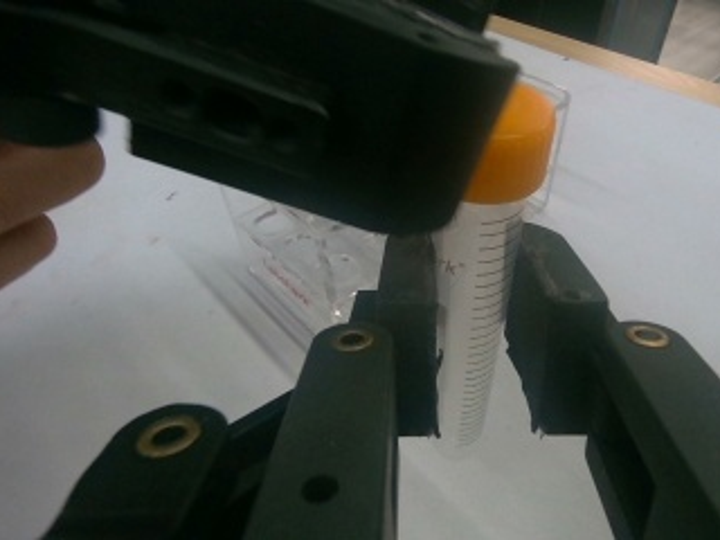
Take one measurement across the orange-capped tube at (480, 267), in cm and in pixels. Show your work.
Physical size ≈ 1.3 cm
Edges: (436, 257), (511, 275)
Size in the image = √((511 - 436)² + (275 - 257)²) = 77 px
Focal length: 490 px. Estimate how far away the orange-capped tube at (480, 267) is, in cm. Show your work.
Depth = focal length · physical size / size in the image = 490 · 1.3 / 77 = 8.3 cm
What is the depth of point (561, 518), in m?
0.170
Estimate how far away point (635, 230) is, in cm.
28.2
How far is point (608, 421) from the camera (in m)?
0.072
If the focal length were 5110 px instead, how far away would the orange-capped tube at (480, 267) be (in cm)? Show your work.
Depth = focal length · physical size / size in the image = 5110 · 1.3 / 77 = 86.3 cm
